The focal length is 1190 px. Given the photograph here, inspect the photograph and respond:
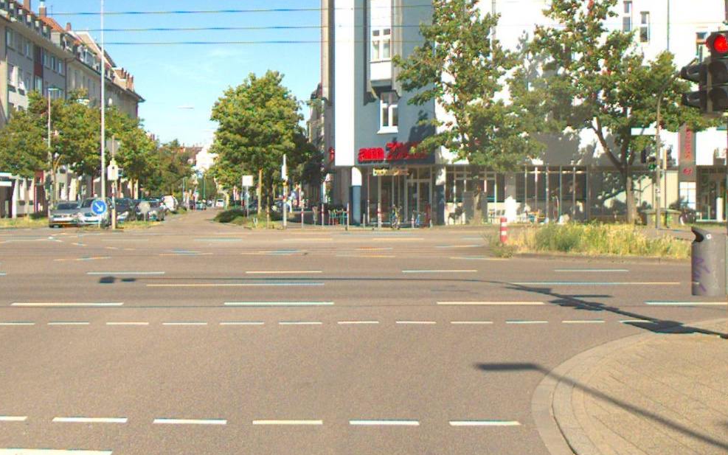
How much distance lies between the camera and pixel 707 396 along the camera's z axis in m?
9.34

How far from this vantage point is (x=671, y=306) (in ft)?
53.7

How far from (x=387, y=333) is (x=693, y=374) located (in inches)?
159

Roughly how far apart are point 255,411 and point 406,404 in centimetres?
123

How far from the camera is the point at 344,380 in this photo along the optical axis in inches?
406

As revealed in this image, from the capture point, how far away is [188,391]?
31.7 ft

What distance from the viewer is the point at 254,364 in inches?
440

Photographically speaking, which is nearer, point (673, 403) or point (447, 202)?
point (673, 403)

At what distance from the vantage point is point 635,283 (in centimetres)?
1996

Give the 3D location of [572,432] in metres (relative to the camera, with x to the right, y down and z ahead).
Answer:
(1.43, 1.34, 8.21)

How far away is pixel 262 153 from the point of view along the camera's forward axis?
76310 mm

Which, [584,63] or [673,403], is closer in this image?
[673,403]

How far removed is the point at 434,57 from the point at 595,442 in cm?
5263

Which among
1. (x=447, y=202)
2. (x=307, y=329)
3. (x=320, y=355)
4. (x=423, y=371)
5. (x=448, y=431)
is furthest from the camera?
(x=447, y=202)

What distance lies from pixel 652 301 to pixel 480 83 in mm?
35901

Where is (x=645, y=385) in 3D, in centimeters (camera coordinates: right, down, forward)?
(231, 124, 982)

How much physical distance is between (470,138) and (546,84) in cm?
1193

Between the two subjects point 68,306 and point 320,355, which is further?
point 68,306

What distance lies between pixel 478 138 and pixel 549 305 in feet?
114

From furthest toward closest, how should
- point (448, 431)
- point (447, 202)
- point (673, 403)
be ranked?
point (447, 202), point (673, 403), point (448, 431)

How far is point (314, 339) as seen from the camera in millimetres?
12968

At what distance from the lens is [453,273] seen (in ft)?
72.8

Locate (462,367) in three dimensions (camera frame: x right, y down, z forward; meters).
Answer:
(0.91, 1.24, 11.08)
